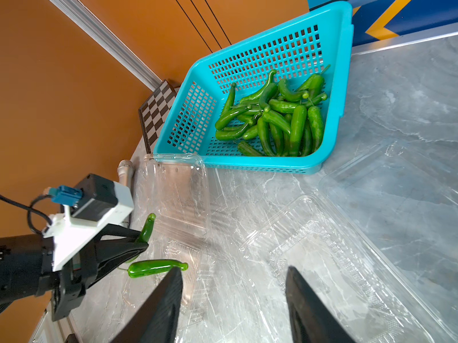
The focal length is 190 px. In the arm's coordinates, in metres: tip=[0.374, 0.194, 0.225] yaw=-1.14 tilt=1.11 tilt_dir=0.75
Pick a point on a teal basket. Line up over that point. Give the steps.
Teal basket: pixel (260, 50)
Where the gripper would land: (321, 289)
Offset right in the picture ≈ -0.014 m
Offset up in the picture ≈ 0.389 m
Picture right, in the arm's axes = (cos(yaw), sin(yaw)) = (cos(-1.14), sin(-1.14)) = (0.418, -0.909)
Picture up, in the arm's axes = (-sin(yaw), cos(yaw)) = (0.909, 0.418)
Move = offset right × picture right + offset up × picture up = -0.014 × (0.418, -0.909) + 0.389 × (0.909, 0.418) = (0.348, 0.175) m
New position = tip + move = (0.374, 0.194) + (0.348, 0.175) = (0.722, 0.369) m
Length of the move = √(0.348² + 0.175²) = 0.390 m
Lined up before moving (within 0.02 m)? 0.390 ≥ 0.02, so no
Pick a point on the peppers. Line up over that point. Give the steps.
Peppers: pixel (284, 119)
Where the gripper would land: (321, 289)
Offset right in the picture ≈ 0.001 m
Offset up in the picture ≈ 0.239 m
Picture right, in the arm's axes = (cos(yaw), sin(yaw)) = (cos(-1.14), sin(-1.14)) = (0.418, -0.909)
Picture up, in the arm's axes = (-sin(yaw), cos(yaw)) = (0.909, 0.418)
Move = offset right × picture right + offset up × picture up = 0.001 × (0.418, -0.909) + 0.239 × (0.909, 0.418) = (0.218, 0.099) m
New position = tip + move = (0.374, 0.194) + (0.218, 0.099) = (0.592, 0.293) m
Length of the move = √(0.218² + 0.099²) = 0.239 m
Lined up before moving (within 0.02 m)? 0.239 ≥ 0.02, so no
